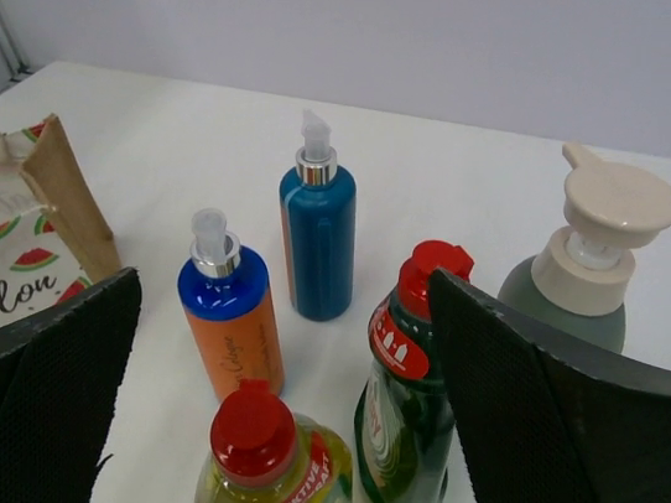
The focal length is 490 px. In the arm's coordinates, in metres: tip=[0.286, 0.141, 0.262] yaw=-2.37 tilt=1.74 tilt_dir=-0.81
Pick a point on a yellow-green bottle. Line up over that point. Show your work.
Yellow-green bottle: pixel (274, 456)
Spot straight below the gripper: (296, 408)
Offset right in the image ≈ -0.007 m
Offset up in the image ≈ -0.031 m
Image right, in the arm's axes = (cos(yaw), sin(yaw)) = (cos(-2.37), sin(-2.37)) = (-0.717, -0.697)
Image up, in the arm's axes = (-sin(yaw), cos(yaw)) = (0.697, -0.717)
Move = offset right × image right + offset up × image up = -0.007 × (-0.717, -0.697) + (-0.031) × (0.697, -0.717) = (-0.017, 0.027) m
Goal = tip + move = (0.286, 0.141) + (-0.017, 0.027) = (0.269, 0.168) m
Distance to move = √((-0.017)² + 0.027²) = 0.032 m
Lined up before the move (within 0.02 m)? 0.032 ≥ 0.02, so no
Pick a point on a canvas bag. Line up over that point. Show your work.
Canvas bag: pixel (4, 231)
Spot straight below the gripper: (296, 408)
Offset right in the image ≈ -0.188 m
Offset up in the image ≈ 0.130 m
Image right, in the arm's axes = (cos(yaw), sin(yaw)) = (cos(-2.37), sin(-2.37)) = (-0.717, -0.697)
Image up, in the arm's axes = (-sin(yaw), cos(yaw)) = (0.697, -0.717)
Move = offset right × image right + offset up × image up = -0.188 × (-0.717, -0.697) + 0.130 × (0.697, -0.717) = (0.225, 0.038) m
Goal = tip + move = (0.286, 0.141) + (0.225, 0.038) = (0.511, 0.179) m
Distance to move = √(0.225² + 0.038²) = 0.228 m
Lined up before the move (within 0.02 m)? 0.228 ≥ 0.02, so no
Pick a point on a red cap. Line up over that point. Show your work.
Red cap: pixel (431, 255)
Spot straight below the gripper: (296, 408)
Offset right in the image ≈ 0.060 m
Offset up in the image ≈ 0.043 m
Image right, in the arm's axes = (cos(yaw), sin(yaw)) = (cos(-2.37), sin(-2.37)) = (-0.717, -0.697)
Image up, in the arm's axes = (-sin(yaw), cos(yaw)) = (0.697, -0.717)
Move = offset right × image right + offset up × image up = 0.060 × (-0.717, -0.697) + 0.043 × (0.697, -0.717) = (-0.013, -0.073) m
Goal = tip + move = (0.286, 0.141) + (-0.013, -0.073) = (0.273, 0.068) m
Distance to move = √((-0.013)² + (-0.073)²) = 0.074 m
Lined up before the move (within 0.02 m)? 0.074 ≥ 0.02, so no
